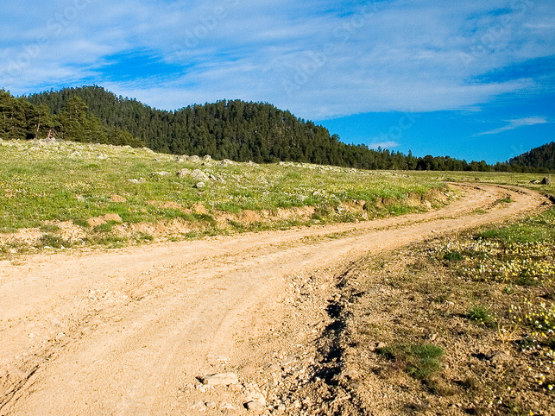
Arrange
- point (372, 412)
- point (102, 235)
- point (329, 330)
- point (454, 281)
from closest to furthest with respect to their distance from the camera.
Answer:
point (372, 412) < point (329, 330) < point (454, 281) < point (102, 235)

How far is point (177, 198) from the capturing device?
25.7 metres

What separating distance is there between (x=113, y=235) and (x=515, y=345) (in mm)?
16154

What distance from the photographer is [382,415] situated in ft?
22.2

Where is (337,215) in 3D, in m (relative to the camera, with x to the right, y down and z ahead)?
(3.90, 0.46, 28.35)

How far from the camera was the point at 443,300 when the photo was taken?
38.2 ft

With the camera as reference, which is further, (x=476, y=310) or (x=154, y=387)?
(x=476, y=310)

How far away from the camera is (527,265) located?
563 inches

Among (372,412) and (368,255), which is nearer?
(372,412)

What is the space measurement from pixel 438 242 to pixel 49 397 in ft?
56.8

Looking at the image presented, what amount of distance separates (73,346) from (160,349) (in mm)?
1810

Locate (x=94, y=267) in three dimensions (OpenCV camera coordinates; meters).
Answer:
(-6.31, 2.05, 14.89)

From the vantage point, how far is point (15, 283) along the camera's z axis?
1274cm

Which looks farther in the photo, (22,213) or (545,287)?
(22,213)

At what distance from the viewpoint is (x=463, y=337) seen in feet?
30.5

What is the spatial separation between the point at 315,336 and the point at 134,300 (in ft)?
17.1

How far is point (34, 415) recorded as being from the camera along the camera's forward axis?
6687mm

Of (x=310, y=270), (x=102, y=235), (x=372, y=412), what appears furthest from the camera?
(x=102, y=235)

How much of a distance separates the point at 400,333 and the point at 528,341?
97.3 inches

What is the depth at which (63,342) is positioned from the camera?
9.40 m

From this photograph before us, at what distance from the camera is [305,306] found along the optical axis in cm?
1236

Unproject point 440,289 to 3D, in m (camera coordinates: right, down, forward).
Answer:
(4.72, 2.35, 12.68)

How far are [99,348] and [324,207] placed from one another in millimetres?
21124
